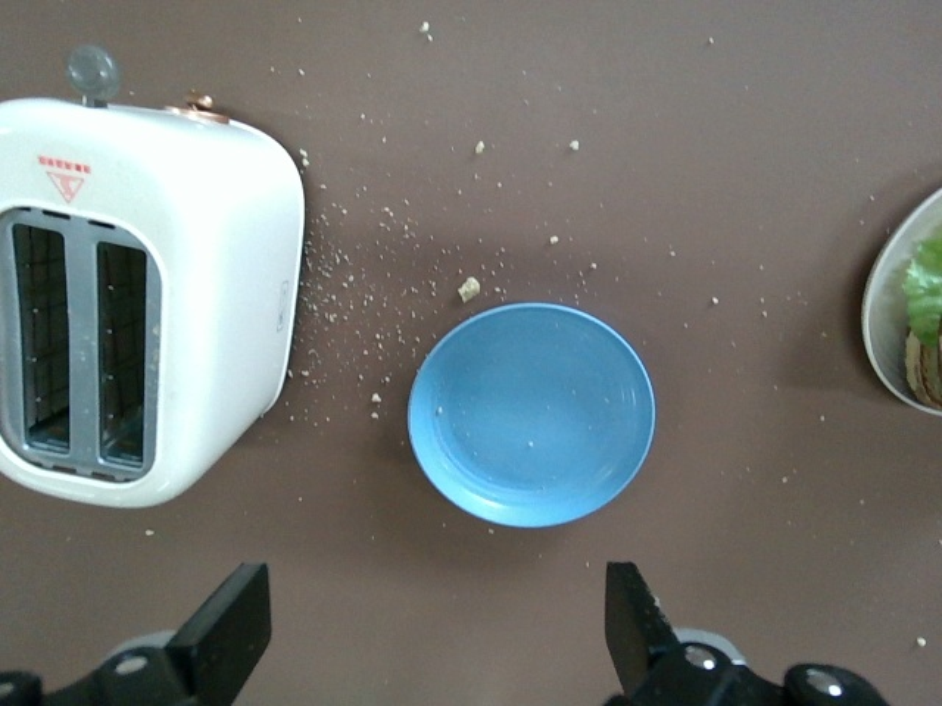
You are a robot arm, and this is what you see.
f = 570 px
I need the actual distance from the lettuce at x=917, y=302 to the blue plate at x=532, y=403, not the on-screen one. Roughly 29.4 cm
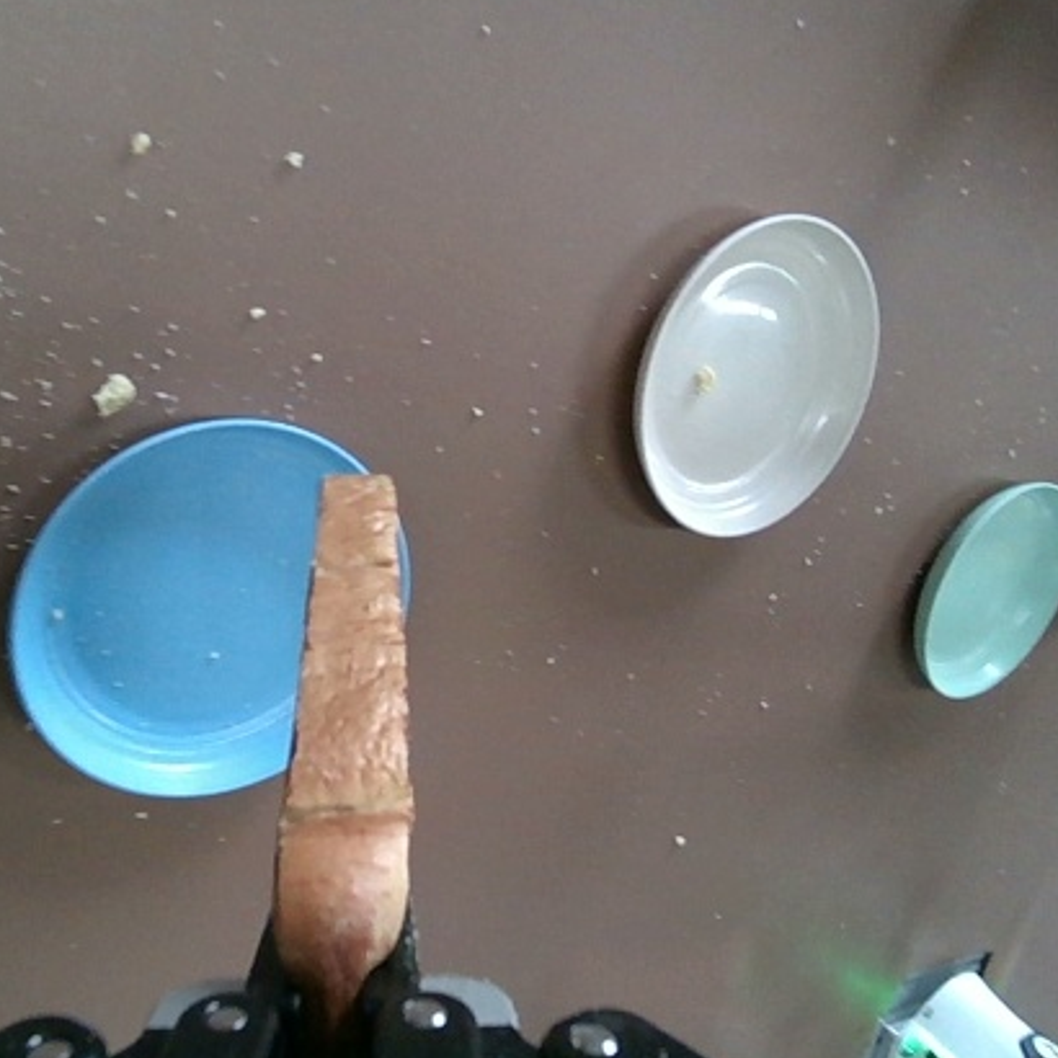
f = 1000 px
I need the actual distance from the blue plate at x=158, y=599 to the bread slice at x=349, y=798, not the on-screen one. Roughly 36.0 cm
